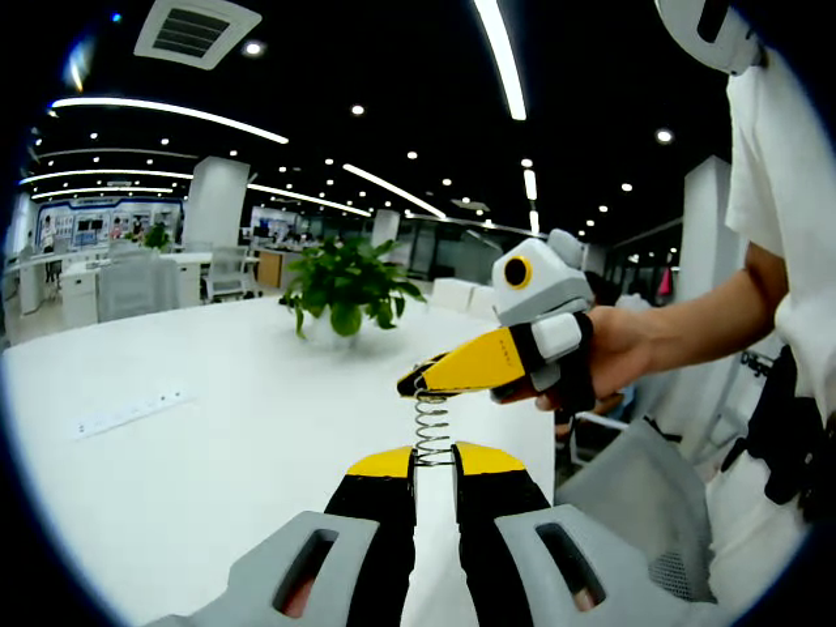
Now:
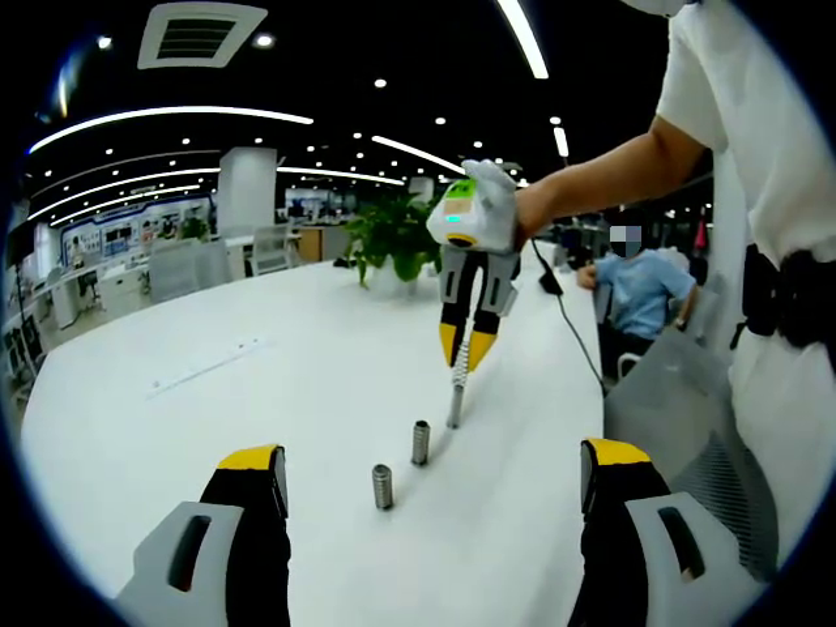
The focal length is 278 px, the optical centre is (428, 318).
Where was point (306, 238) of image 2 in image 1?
[266, 262]
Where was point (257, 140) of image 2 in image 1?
[233, 152]
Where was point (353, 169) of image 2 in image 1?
[322, 195]
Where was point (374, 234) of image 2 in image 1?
[313, 280]
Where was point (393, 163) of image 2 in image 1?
[362, 194]
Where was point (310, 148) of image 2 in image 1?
[282, 168]
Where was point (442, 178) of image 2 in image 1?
[408, 213]
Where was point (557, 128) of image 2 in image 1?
[527, 171]
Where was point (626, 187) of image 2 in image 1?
moved
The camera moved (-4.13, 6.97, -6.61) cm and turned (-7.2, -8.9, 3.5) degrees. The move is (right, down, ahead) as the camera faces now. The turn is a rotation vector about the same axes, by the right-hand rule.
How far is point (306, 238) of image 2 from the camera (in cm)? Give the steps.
In image 1: (266, 262)
Lens distortion: too large to triangulate
Depth by eye ≈ 421.0 cm
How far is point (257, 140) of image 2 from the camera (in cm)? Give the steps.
In image 1: (233, 152)
Lens distortion: too large to triangulate
Depth by eye ≈ 380.3 cm
